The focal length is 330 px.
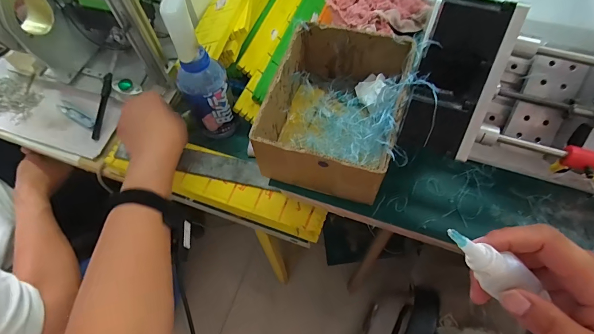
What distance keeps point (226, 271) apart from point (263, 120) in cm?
88.9

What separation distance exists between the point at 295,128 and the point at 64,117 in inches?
17.45

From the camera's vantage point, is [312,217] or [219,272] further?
[219,272]

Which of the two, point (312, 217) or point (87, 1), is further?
point (87, 1)

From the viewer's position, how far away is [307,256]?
43.69 inches

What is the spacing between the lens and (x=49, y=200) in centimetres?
61.3

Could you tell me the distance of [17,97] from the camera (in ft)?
2.12

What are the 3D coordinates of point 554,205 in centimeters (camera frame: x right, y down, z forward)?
(31.8, 4.8, 40.4)

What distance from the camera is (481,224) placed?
0.41 metres

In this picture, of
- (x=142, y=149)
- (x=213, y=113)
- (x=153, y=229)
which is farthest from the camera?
(x=213, y=113)

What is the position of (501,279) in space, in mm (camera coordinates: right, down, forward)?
(145, 80, 232)

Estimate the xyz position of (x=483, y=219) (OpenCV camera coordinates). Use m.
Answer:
(0.232, 0.065, 0.409)

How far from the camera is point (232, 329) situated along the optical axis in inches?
42.46

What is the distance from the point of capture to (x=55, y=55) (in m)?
0.58

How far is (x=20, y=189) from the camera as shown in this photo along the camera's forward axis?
1.964 ft

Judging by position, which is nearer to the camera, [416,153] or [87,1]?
[416,153]

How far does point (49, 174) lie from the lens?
0.64m

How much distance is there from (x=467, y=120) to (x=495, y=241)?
0.368 feet

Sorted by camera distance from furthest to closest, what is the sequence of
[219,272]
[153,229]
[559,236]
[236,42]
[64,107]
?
[219,272], [64,107], [236,42], [153,229], [559,236]

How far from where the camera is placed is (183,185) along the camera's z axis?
0.50 meters

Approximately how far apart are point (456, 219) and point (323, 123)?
21.1 centimetres

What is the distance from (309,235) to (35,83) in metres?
0.61

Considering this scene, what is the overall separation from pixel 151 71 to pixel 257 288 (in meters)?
0.77
